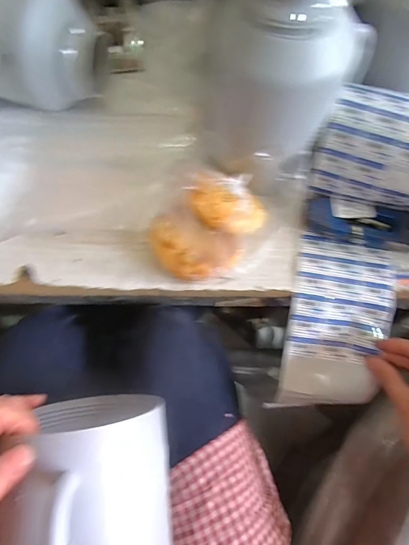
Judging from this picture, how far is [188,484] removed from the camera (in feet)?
1.100

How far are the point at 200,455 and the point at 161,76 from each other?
1.585ft

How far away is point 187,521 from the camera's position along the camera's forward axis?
12.96 inches

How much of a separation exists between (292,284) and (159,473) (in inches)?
9.05

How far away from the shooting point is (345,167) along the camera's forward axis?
38.5cm

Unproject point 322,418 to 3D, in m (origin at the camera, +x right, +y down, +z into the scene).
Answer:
(0.283, 0.351, 0.875)

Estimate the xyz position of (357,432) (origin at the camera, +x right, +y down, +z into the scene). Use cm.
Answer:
(20.8, 21.7, 49.4)

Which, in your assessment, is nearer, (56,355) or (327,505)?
(56,355)

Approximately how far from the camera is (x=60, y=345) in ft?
1.320

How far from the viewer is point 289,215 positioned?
43.0cm

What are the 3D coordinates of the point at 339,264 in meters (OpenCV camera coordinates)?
(0.153, -0.009, 0.410)

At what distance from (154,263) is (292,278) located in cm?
15.4

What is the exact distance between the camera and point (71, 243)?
0.427m

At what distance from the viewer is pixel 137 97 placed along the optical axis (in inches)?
19.96

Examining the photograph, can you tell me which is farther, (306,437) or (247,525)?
(306,437)

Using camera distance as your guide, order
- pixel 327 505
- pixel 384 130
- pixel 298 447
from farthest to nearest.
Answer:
pixel 298 447
pixel 327 505
pixel 384 130

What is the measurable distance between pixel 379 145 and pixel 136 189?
0.312 meters

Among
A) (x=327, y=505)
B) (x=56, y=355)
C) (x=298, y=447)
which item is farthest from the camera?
(x=298, y=447)

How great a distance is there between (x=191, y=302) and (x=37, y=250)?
0.189m

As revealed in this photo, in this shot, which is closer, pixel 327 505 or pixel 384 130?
pixel 384 130

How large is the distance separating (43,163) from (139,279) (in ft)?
0.693

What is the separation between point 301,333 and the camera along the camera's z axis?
407 millimetres

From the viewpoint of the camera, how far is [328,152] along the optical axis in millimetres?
383
